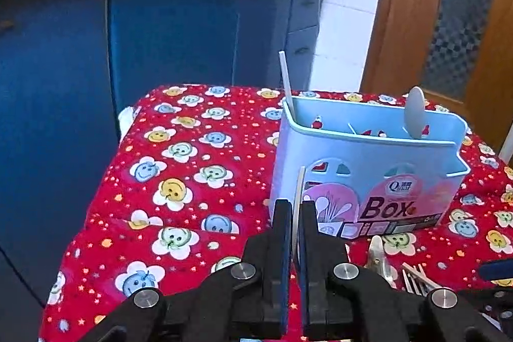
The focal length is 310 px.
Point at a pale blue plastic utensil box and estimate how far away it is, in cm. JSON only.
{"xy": [368, 184], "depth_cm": 24.7}
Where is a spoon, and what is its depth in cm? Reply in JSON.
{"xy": [415, 102], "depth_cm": 26.6}
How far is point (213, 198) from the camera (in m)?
0.303
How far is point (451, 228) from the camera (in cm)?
29.8
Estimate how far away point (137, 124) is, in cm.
38.3
